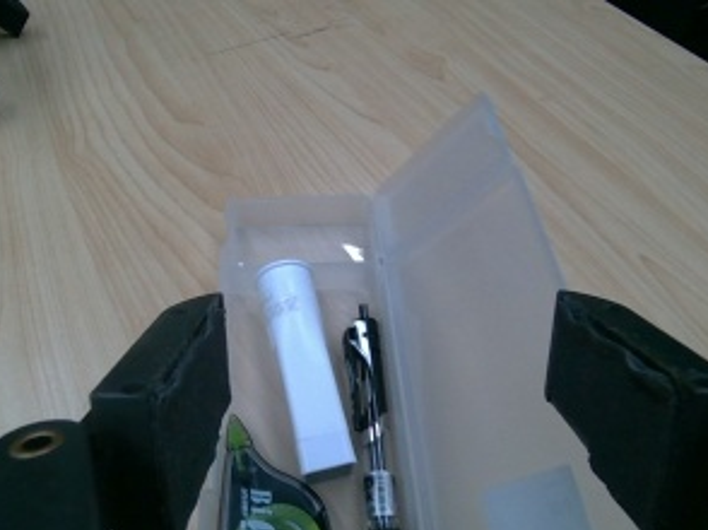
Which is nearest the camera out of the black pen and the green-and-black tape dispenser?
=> green-and-black tape dispenser
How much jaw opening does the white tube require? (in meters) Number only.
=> 0.018
